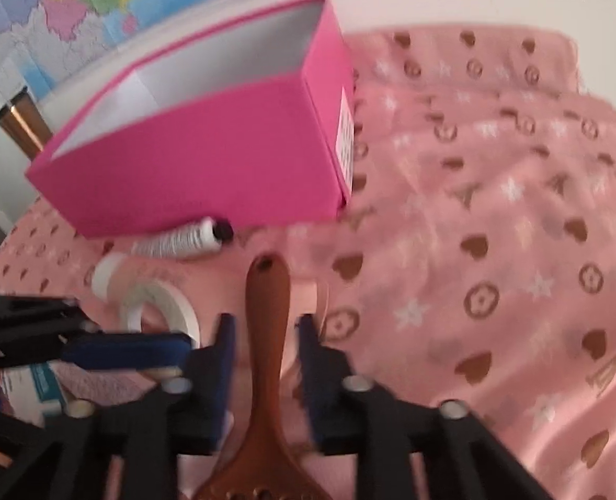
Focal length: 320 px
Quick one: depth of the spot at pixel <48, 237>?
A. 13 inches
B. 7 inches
A
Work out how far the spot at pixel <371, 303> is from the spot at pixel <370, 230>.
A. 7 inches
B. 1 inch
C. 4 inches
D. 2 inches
D
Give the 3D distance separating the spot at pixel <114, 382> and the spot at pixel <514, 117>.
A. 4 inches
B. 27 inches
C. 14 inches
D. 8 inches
C
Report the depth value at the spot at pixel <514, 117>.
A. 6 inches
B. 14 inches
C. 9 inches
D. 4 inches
C
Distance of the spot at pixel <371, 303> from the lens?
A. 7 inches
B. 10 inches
A
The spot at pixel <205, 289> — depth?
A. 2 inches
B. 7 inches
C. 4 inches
B
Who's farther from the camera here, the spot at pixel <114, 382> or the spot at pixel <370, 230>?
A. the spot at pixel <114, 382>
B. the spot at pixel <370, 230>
B
